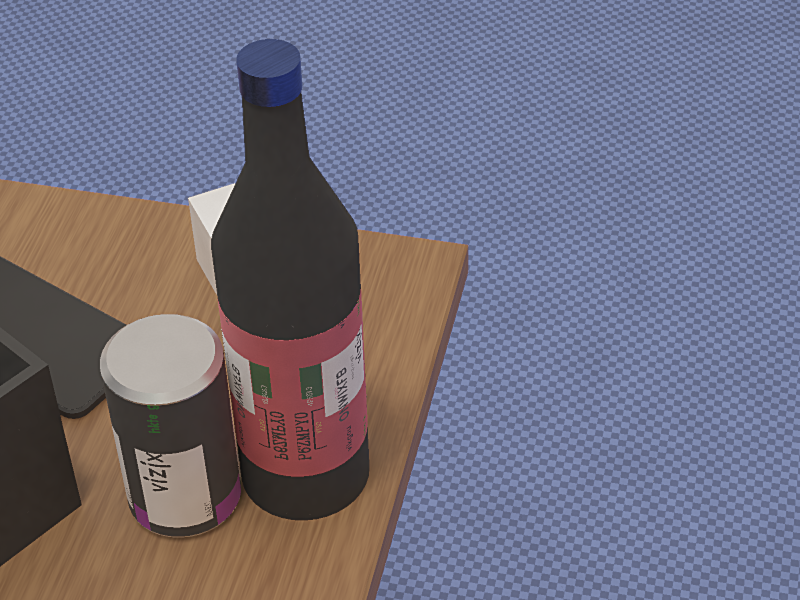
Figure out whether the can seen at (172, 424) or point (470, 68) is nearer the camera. the can seen at (172, 424)
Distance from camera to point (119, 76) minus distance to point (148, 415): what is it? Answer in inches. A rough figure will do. 64 in
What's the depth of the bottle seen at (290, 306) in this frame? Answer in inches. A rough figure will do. 34 in
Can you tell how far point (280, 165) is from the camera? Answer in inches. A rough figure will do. 32 in
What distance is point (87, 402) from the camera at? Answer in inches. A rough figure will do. 41 in
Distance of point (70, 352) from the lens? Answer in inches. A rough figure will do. 42 in
